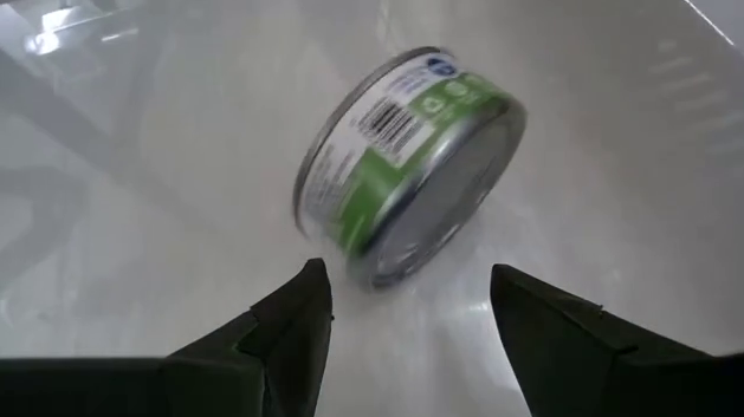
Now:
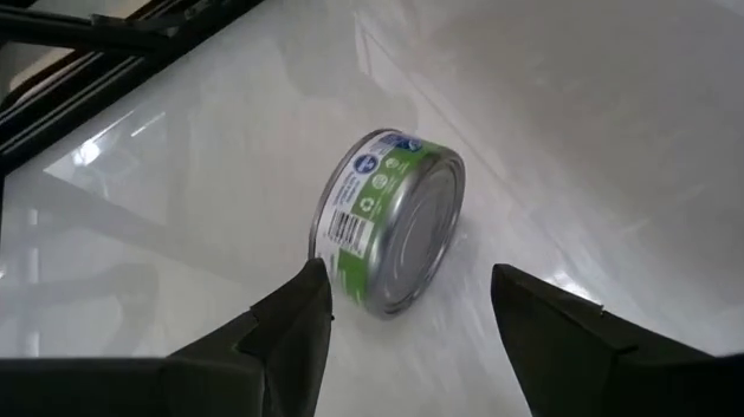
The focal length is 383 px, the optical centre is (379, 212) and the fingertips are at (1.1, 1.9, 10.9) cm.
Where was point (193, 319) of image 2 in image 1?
[109, 248]
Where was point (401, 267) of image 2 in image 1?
[405, 236]
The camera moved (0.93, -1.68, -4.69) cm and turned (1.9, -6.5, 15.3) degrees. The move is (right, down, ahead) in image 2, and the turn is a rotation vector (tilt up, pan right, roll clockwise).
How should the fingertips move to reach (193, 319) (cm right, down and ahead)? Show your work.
In image 1: (109, 248)
Lens distortion: small
Without the rotation = (109, 248) rotated by (-1.9, 6.5, -15.3) degrees = (187, 318)
Disparity in x = 187 - 193 = -6 px, too small to triangulate
Depth ~ 24.8 cm
Right of the camera ~ -12.2 cm
Down from the camera ~ 7.0 cm
From the fingertips = (right, down, depth) - fingertips = (-12.2, 7.0, 24.8) - (1.1, 1.9, 10.9) = (-13.3, 5.1, 13.9) cm
Between the fingers? no
